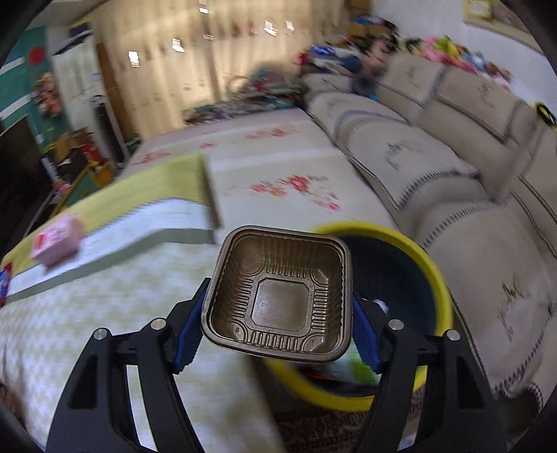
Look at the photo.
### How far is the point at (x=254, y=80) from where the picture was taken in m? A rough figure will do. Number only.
2.1

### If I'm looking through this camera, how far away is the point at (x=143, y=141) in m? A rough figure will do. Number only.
2.1

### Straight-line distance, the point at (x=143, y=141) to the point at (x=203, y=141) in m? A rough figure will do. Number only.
1.1

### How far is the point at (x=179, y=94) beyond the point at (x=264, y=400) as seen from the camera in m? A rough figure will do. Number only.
1.9

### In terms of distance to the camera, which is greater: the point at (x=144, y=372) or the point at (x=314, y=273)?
point at (x=314, y=273)

